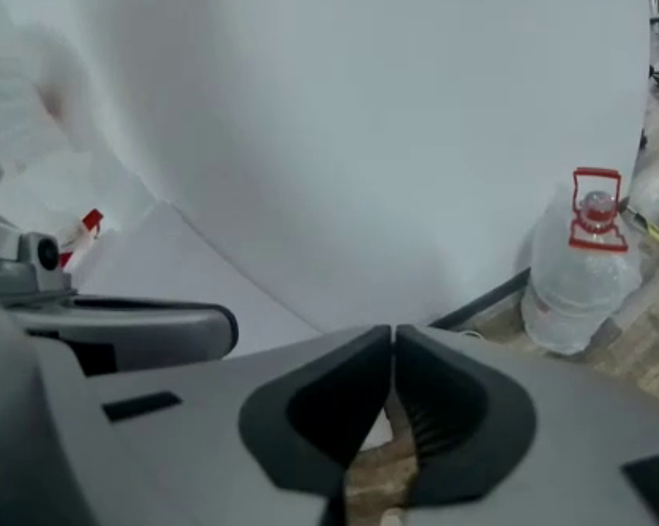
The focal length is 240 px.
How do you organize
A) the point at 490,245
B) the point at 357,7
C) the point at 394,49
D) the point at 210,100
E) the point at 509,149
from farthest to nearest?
the point at 490,245
the point at 509,149
the point at 210,100
the point at 394,49
the point at 357,7

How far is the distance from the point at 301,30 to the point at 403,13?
0.14 m

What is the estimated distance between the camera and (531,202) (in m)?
0.44

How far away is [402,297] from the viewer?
626 mm

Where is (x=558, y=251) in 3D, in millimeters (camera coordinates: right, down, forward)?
(466, 1, 353)

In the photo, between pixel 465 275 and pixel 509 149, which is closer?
pixel 509 149

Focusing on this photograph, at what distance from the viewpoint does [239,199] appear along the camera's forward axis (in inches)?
15.20

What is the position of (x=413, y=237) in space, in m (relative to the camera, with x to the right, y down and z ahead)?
(0.176, -0.050, 0.481)

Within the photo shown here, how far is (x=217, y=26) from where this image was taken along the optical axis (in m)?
0.21

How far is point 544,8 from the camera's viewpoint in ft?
0.47

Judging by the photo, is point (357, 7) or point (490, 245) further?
point (490, 245)

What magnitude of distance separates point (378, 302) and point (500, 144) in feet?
1.56

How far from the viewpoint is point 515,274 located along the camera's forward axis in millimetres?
638

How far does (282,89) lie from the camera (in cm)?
27.3

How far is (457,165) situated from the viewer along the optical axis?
0.36 metres

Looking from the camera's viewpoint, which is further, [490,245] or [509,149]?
[490,245]

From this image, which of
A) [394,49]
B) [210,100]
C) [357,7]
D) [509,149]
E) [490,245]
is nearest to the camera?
[357,7]

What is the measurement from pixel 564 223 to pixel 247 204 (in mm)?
617

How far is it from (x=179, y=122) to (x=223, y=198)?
0.439ft

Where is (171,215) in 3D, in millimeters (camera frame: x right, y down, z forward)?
(-262, -66, 371)

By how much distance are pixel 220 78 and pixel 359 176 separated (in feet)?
0.83

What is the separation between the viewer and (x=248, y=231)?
1.412 feet

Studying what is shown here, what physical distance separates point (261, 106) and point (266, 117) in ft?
0.06
